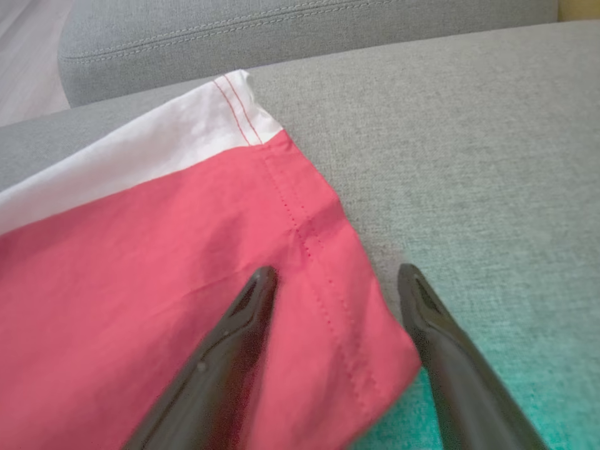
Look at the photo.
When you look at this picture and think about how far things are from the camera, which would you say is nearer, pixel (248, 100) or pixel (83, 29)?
Pixel (248, 100)
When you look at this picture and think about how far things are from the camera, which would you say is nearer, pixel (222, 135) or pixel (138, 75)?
Pixel (222, 135)
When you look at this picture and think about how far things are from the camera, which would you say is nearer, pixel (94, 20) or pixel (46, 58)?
Pixel (94, 20)
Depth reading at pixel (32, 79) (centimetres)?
Approximately 110.9 centimeters
